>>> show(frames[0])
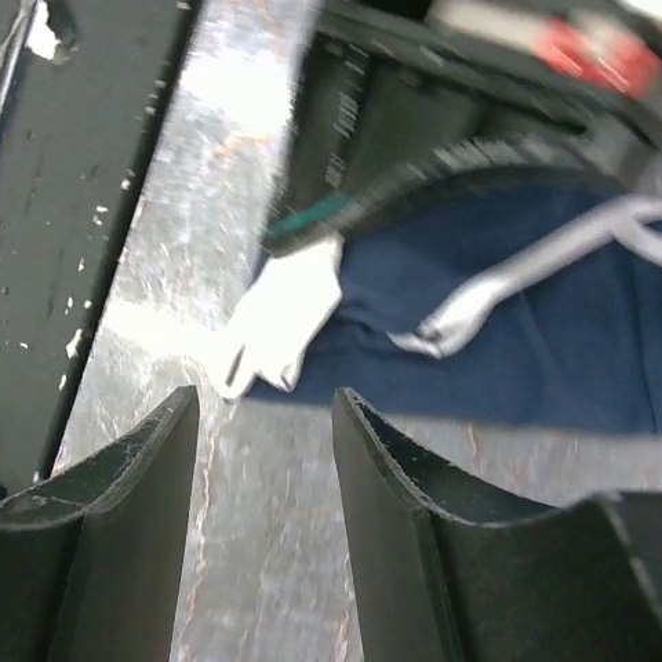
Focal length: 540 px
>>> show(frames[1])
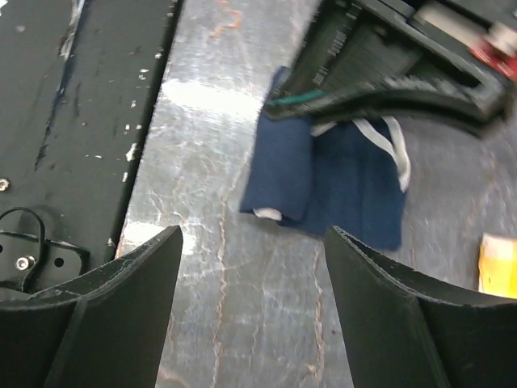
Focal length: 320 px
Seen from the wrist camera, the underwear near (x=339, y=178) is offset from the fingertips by 5.9 centimeters to the right.
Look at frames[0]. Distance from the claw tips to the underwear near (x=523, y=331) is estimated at 12.2 centimeters.
